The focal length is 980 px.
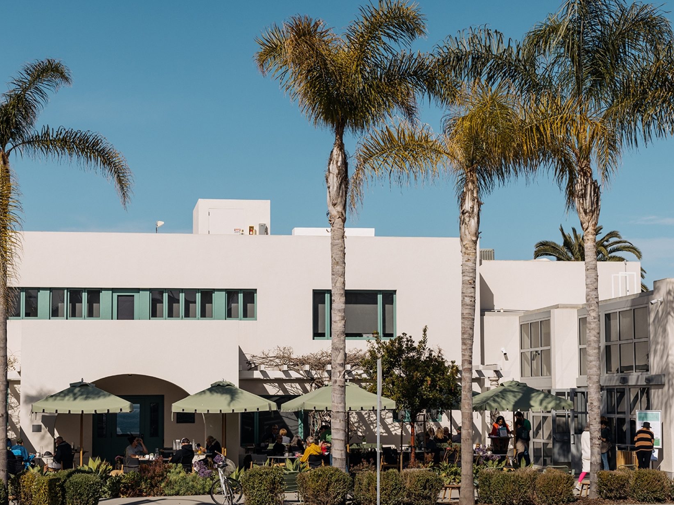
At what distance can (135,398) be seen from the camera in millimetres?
28980

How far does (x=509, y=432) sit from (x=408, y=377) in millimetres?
5199

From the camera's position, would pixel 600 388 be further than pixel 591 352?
Yes

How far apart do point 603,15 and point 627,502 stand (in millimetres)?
10054

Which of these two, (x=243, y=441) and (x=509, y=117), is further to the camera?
(x=243, y=441)

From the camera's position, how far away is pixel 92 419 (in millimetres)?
28270

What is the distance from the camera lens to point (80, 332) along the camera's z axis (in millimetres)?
26755

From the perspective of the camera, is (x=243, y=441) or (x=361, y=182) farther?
(x=243, y=441)

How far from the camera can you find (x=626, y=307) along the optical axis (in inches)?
988

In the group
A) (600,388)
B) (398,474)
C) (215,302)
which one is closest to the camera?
(398,474)

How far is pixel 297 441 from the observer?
26.7 metres

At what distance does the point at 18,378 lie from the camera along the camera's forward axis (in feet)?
89.9

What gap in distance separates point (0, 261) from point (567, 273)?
21.5 meters

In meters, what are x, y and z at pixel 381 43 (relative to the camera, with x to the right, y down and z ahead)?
(0.89, -4.21, 19.79)

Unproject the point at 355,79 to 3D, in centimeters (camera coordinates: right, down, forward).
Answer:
(38, -345, 1963)

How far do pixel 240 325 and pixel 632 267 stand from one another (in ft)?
49.4

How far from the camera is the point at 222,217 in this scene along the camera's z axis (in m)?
35.4

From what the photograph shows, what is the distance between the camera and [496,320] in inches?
1249

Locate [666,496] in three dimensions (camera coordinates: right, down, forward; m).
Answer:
(6.57, 4.88, 19.63)

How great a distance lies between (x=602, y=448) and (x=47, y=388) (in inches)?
564

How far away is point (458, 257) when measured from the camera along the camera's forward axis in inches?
1211

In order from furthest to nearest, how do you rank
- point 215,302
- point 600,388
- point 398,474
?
1. point 215,302
2. point 600,388
3. point 398,474

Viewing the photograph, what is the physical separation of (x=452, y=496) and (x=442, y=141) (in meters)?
7.81
